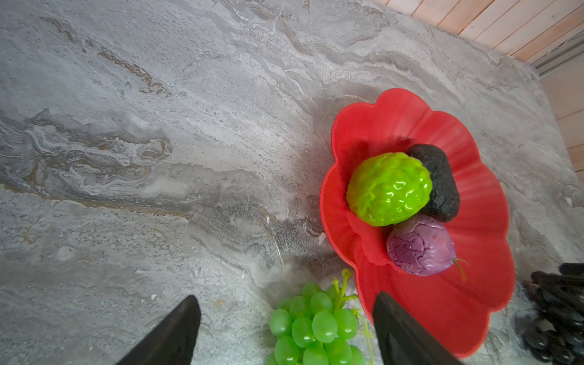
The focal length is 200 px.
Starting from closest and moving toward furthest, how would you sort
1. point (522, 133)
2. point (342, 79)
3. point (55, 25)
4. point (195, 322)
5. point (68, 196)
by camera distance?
point (195, 322), point (68, 196), point (55, 25), point (342, 79), point (522, 133)

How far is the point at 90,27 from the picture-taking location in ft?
0.655

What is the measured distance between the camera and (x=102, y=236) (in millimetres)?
164

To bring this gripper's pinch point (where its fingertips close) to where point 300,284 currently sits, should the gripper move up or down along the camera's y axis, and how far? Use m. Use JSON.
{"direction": "down", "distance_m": 0.039}

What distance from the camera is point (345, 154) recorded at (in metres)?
0.226

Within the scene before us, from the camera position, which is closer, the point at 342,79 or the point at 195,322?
the point at 195,322

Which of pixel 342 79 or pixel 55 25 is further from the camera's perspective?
pixel 342 79

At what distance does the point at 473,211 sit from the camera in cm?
26.1

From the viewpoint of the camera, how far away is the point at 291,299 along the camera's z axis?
0.187 m

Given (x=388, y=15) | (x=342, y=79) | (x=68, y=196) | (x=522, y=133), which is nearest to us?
(x=68, y=196)

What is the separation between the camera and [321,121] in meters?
0.258

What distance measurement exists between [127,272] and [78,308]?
3.5 cm

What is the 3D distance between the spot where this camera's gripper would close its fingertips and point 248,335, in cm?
11.5

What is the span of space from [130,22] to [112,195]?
6.76 inches

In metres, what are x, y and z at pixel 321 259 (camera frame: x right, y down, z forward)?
(0.037, 0.071, 0.216)

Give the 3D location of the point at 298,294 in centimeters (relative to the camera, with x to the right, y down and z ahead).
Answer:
(1.2, 9.7, 20.0)

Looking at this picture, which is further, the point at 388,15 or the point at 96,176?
the point at 388,15

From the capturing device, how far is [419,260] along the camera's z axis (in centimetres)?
19.8

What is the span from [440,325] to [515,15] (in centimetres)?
60.7

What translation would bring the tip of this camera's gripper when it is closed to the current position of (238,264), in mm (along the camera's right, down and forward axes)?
(-44, 15, 96)

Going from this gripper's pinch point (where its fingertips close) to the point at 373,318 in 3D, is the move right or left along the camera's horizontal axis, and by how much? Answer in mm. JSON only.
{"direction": "right", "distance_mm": 41}

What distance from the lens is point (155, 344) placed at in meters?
0.067

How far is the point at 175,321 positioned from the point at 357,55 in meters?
0.360

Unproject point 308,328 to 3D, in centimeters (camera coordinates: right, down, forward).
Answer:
(1.7, 9.7, 15.1)

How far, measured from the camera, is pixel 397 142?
268mm

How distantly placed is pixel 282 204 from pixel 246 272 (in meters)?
0.070

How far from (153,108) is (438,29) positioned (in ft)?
1.701
